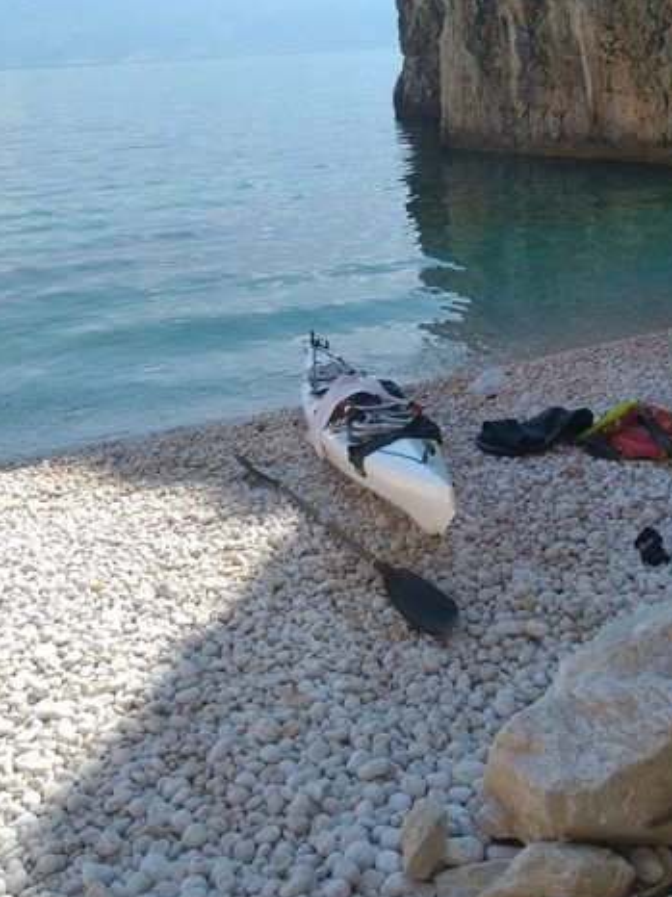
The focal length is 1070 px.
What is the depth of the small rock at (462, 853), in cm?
413.3
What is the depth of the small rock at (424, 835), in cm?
410.2
